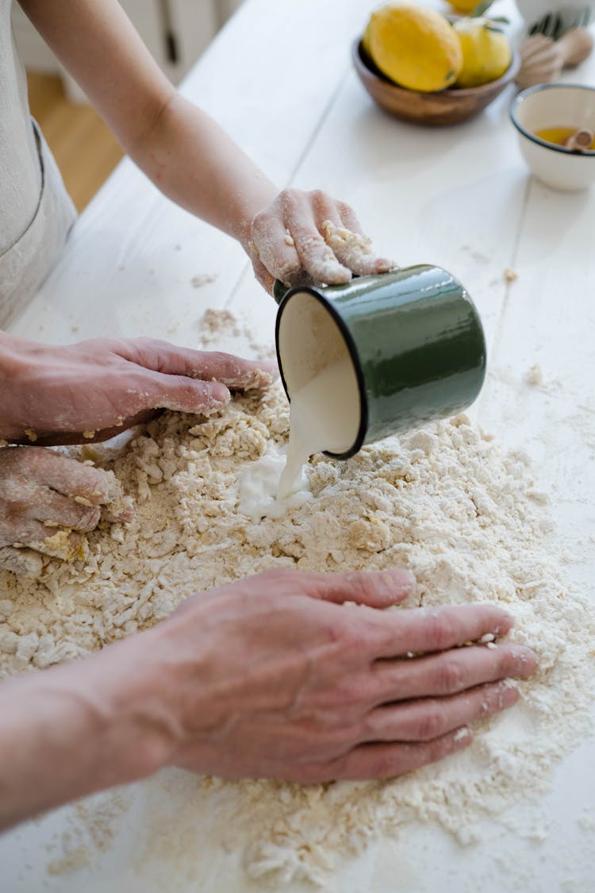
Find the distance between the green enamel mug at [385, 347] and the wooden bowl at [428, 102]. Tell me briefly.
I get 43.9 cm.

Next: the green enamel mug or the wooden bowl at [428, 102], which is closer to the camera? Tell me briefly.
The green enamel mug is in front.

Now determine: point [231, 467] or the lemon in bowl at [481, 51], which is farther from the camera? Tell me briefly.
the lemon in bowl at [481, 51]

